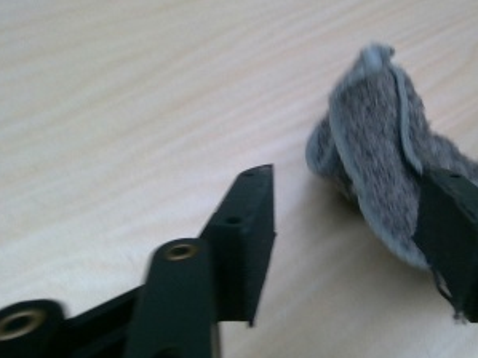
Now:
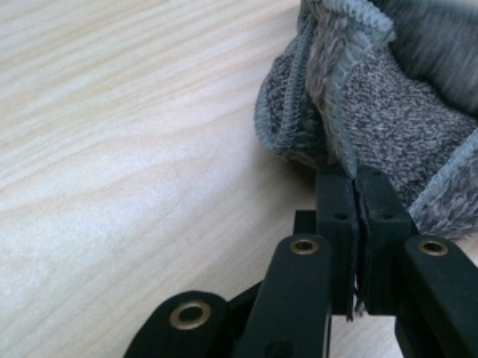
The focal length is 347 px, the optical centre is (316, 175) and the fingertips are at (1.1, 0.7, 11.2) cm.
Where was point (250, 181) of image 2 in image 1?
[296, 217]
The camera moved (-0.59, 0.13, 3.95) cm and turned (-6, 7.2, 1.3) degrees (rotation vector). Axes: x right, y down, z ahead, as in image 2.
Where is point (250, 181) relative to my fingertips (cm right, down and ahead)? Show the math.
In image 1: (296, 217)
Lens distortion: small
Without the rotation = (296, 217) rotated by (6, -7.2, -1.3) degrees = (253, 182)
Disparity in x = 253 − 250 = 3 px, too small to triangulate
Depth by eye ≈ 13.0 cm
Right of the camera = (x − centre x) × depth / focal length = (250 − 316) × 13.0 / 347 = -2.5 cm
Down from the camera = (y − centre y) × depth / focal length = (181 − 175) × 13.0 / 347 = 0.2 cm
From the fingertips = (right, down, depth) − fingertips = (-2.5, 0.2, 13.0) − (1.1, 0.7, 11.2) = (-3.6, -0.5, 1.8) cm
Between the fingers? no
